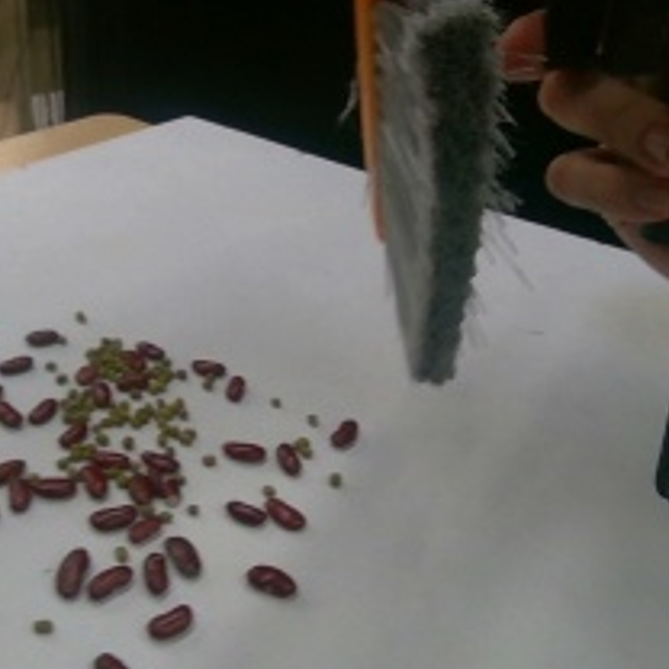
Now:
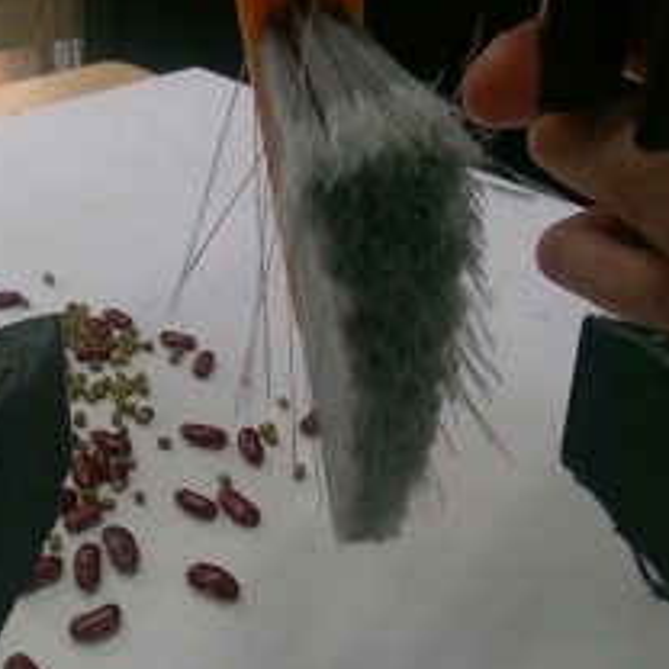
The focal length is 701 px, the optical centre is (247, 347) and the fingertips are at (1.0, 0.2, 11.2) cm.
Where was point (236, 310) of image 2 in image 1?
[262, 338]
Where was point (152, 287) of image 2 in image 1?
[179, 321]
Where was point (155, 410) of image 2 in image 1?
[197, 431]
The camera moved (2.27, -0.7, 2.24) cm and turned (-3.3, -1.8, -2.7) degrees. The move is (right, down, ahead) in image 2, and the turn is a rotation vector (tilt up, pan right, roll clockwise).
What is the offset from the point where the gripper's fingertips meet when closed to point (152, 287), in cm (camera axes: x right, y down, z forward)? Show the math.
Same point in image 1: (179, 321)
Lens distortion: small
Corrected for the turn = (179, 321) rotated by (3.3, 1.8, 2.7) degrees = (203, 278)
Parallax in x = 203 − 152 = 51 px
Pixels from centre = 203 − 247 = -44 px
Depth = (focal length × move right − pixels from centre × move ahead) / parallax = (701 × 2.27 − (-44) × 2.24) / 51 = (1591.27 − (-98.56)) / 51 = 1689.83 / 51 = 33.1 cm
Right of the camera = (x − centre x) × depth / focal length = (152 − 247) × 33.1 / 701 = -4.5 cm
Down from the camera = (y − centre y) × depth / focal length = (287 − 347) × 33.1 / 701 = -2.8 cm
Offset = (right, down, depth) − fingertips = (-4.5, -2.8, 33.1) − (1.0, 0.2, 11.2) = (-5.5, -3.0, 21.9) cm
Is that point where the fingertips would close? no
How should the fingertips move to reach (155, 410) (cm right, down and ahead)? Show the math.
Same point in image 1: (197, 431)
Lens distortion: small
Corrected for the turn = (197, 431) rotated by (3.3, 1.8, 2.7) degrees = (216, 388)
Parallax in x = 216 − 155 = 61 px
Pixels from centre = 216 − 247 = -31 px
Depth = (focal length × move right − pixels from centre × move ahead) / parallax = (701 × 2.27 − (-31) × 2.24) / 61 = (1591.27 − (-69.44)) / 61 = 1660.71 / 61 = 27.2 cm
Right of the camera = (x − centre x) × depth / focal length = (155 − 247) × 27.2 / 701 = -3.6 cm
Down from the camera = (y − centre y) × depth / focal length = (410 − 347) × 27.2 / 701 = 2.4 cm
Offset = (right, down, depth) − fingertips = (-3.6, 2.4, 27.2) − (1.0, 0.2, 11.2) = (-4.6, 2.2, 16.0) cm
Is that point where the fingertips would close? no
